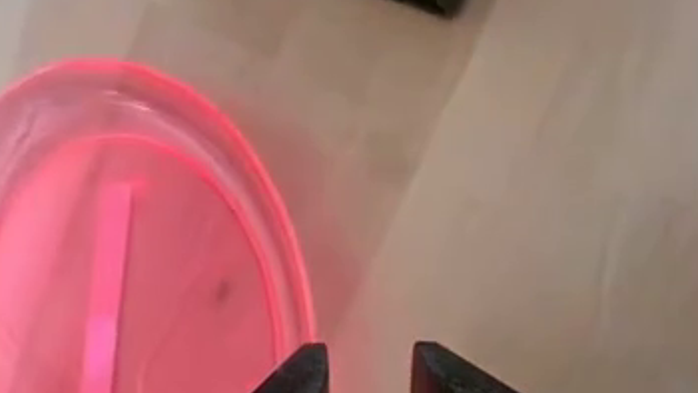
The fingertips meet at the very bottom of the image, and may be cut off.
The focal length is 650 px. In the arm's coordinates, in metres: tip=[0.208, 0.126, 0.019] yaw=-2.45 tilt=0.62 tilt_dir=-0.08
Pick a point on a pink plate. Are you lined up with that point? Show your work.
Pink plate: at (102, 292)
Spot straight below the gripper: (439, 362)
Error right in the image ≈ -0.102 m
Error up in the image ≈ 0.017 m
Image right, in the arm's axes = (cos(yaw), sin(yaw)) = (cos(-2.45), sin(-2.45)) = (-0.770, -0.638)
Image up, in the arm's axes = (-sin(yaw), cos(yaw)) = (0.638, -0.770)
Move = error right × image right + error up × image up = -0.102 × (-0.770, -0.638) + 0.017 × (0.638, -0.770) = (0.089, 0.052) m
Goal = tip + move = (0.208, 0.126) + (0.089, 0.052) = (0.297, 0.178) m
Length of the move = √(0.089² + 0.052²) = 0.103 m
Lined up (within 0.02 m)? 0.103 ≥ 0.02, so no
